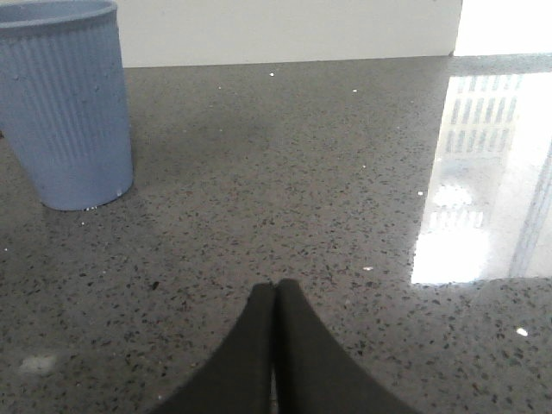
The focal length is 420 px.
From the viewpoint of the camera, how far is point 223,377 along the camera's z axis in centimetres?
6.4

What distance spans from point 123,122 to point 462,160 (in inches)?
8.84

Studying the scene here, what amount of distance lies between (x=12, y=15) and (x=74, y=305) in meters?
0.17

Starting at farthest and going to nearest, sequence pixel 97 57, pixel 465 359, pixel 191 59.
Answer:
1. pixel 191 59
2. pixel 97 57
3. pixel 465 359

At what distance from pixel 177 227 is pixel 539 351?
17.8 centimetres

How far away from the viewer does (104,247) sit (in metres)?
0.22

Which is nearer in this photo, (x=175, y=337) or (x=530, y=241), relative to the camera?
(x=175, y=337)

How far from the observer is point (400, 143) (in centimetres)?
32.2

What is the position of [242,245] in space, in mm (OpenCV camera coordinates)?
(-19, 25, 222)

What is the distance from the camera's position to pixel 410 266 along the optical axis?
0.20m

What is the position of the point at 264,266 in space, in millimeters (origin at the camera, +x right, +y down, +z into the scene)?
(-7, 34, 207)

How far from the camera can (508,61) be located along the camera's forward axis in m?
0.49

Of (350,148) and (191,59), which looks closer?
(350,148)

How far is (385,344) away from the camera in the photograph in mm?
166

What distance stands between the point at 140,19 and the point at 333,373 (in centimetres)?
52.3

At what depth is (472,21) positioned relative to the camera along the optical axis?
51.4 centimetres

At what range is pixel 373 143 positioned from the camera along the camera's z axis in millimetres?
324

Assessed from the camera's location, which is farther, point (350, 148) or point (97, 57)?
point (350, 148)

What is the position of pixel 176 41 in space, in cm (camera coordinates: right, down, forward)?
(-12.5, -18.9, 51.5)

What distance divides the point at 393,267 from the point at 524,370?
2.61 inches

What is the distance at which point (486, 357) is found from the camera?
0.16m

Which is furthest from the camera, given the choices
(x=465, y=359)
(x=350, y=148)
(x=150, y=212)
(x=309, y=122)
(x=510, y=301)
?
(x=309, y=122)

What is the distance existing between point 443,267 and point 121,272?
6.11 inches
